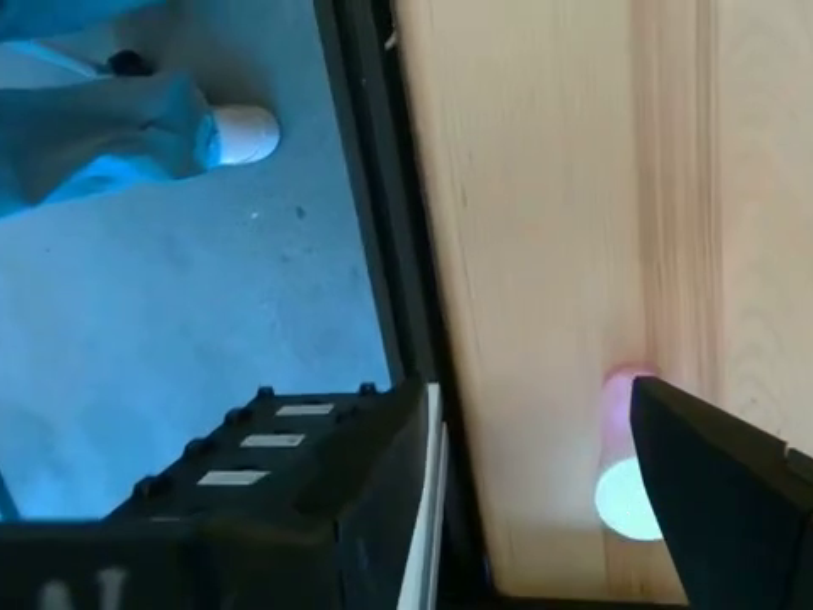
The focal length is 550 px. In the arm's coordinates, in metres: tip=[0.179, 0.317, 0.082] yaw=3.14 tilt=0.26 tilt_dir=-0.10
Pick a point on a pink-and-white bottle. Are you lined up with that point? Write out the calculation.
Pink-and-white bottle: pixel (622, 492)
Spot straight below the gripper: (587, 266)
Offset right in the image ≈ 0.018 m
Offset up in the image ≈ -0.045 m
Image right, in the arm's axes = (cos(yaw), sin(yaw)) = (cos(3.14), sin(3.14)) = (-1.000, 0.002)
Image up, in the arm's axes = (-sin(yaw), cos(yaw)) = (-0.002, -1.000)
Move = offset right · image right + offset up · image up = 0.018 · (-1.000, 0.002) + (-0.045) · (-0.002, -1.000) = (-0.018, 0.045) m
New position = tip + move = (0.179, 0.317) + (-0.018, 0.045) = (0.161, 0.362) m
Distance to move = √((-0.018)² + 0.045²) = 0.048 m
Lined up (within 0.02 m)? 0.048 ≥ 0.02, so no
